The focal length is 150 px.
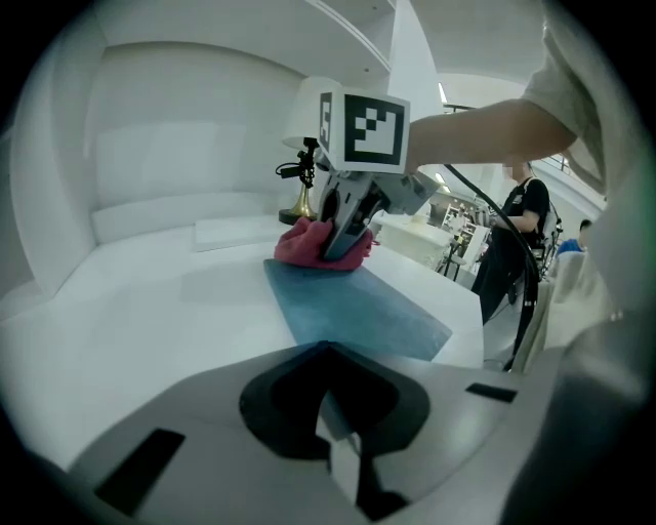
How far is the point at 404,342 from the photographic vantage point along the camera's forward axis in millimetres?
141

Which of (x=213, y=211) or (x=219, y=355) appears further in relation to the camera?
(x=213, y=211)

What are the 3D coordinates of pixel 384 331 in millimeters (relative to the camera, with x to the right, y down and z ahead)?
(62, 70, 149)

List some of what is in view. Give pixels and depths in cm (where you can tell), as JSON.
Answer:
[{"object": "long flat white strip", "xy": [237, 235], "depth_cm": 28.1}, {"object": "blue notebook", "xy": [354, 309], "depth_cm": 16.8}, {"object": "white table", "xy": [134, 309]}, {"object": "cloth", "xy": [309, 249], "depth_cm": 18.6}]

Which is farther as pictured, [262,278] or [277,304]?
[262,278]

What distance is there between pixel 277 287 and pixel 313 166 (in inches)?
13.88

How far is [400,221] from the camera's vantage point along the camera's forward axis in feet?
3.13

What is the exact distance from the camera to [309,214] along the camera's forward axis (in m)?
0.43

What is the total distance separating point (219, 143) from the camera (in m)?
0.30

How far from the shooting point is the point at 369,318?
0.16 meters

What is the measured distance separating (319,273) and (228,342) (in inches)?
5.63

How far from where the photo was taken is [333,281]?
8.20 inches

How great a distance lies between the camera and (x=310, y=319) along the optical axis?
0.481 feet

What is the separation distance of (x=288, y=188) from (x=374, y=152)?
47.6 centimetres

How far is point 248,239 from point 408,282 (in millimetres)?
309

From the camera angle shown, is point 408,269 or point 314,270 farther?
point 408,269

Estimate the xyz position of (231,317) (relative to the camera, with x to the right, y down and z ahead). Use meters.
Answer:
(-0.093, 0.052, 0.134)

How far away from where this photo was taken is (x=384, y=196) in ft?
0.51
